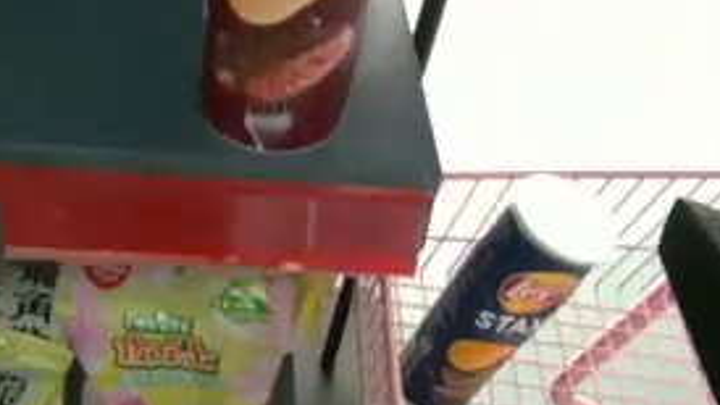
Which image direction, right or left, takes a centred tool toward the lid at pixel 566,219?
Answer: right
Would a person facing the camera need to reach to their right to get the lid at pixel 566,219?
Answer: no
